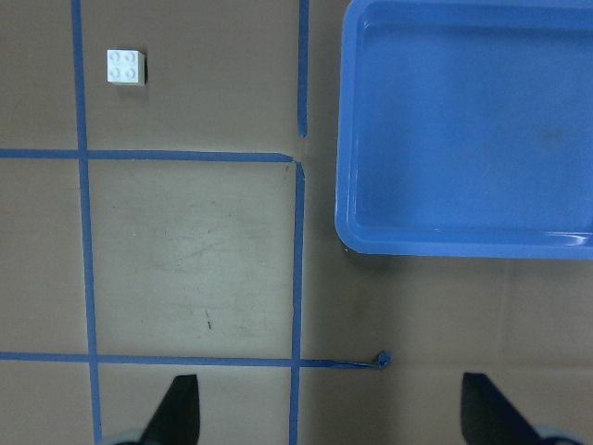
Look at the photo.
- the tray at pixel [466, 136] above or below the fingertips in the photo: Above.
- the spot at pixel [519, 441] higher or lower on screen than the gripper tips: Lower.
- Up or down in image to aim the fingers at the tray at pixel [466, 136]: Up.
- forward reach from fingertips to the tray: 32.5 centimeters.
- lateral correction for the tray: 16.8 centimeters right.
